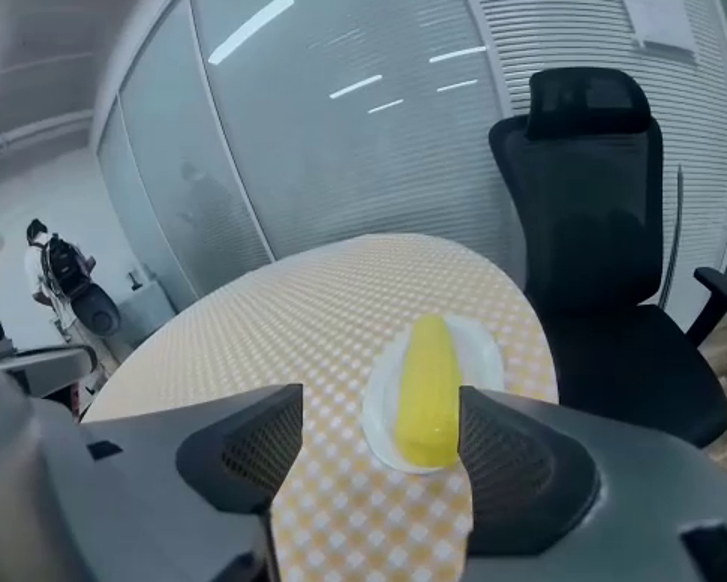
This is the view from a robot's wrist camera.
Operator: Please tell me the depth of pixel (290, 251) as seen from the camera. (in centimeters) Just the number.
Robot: 104.4
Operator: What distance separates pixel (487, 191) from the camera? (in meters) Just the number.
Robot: 0.621
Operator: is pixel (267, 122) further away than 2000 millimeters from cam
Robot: No
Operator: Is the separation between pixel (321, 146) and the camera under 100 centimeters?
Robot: Yes
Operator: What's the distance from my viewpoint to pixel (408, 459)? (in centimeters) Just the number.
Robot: 14.5
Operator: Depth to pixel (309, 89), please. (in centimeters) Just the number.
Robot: 61.4
